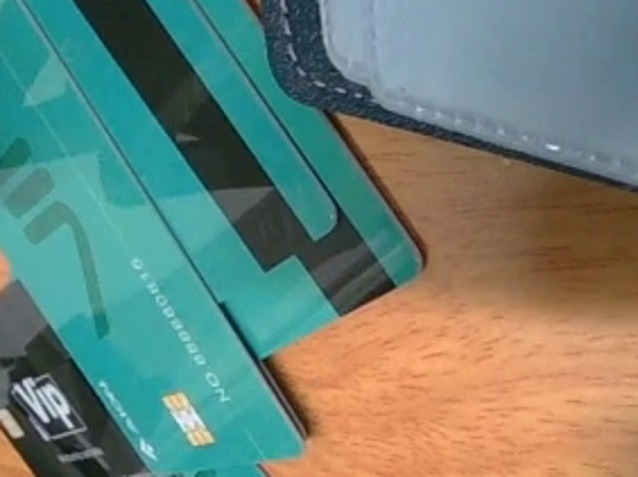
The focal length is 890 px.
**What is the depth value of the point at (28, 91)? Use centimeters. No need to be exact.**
approximately 14cm

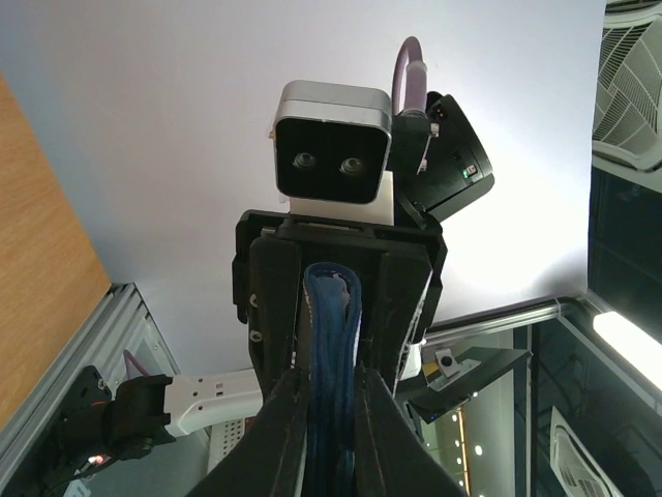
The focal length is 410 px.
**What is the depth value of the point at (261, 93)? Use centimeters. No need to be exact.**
approximately 64cm

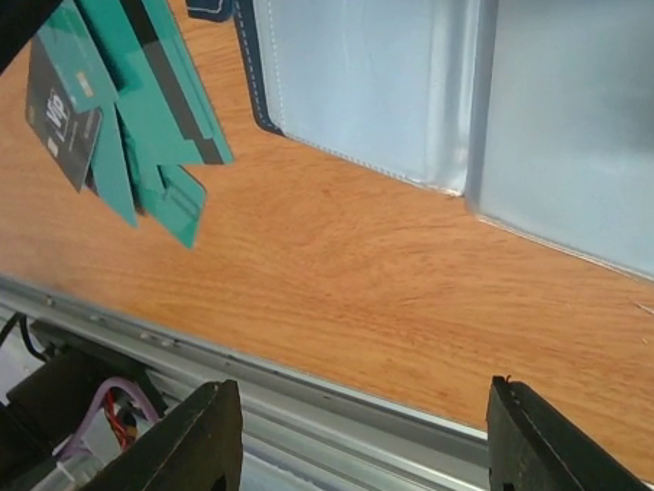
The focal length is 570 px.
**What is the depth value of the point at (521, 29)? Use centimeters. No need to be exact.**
approximately 11cm

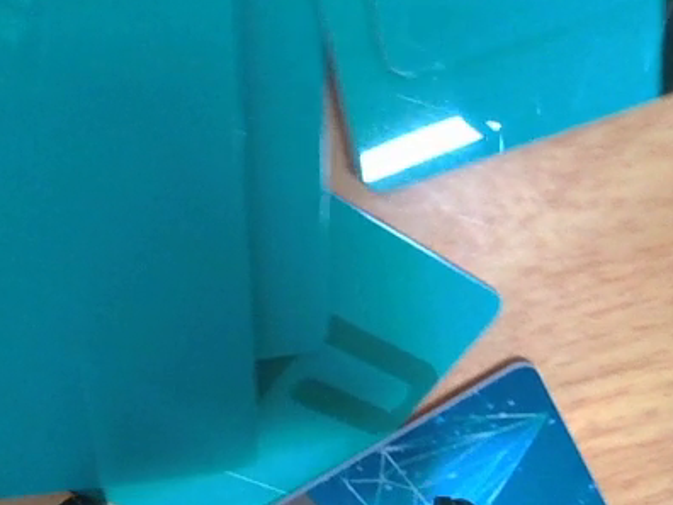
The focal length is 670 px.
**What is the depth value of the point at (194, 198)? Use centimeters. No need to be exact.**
approximately 7cm

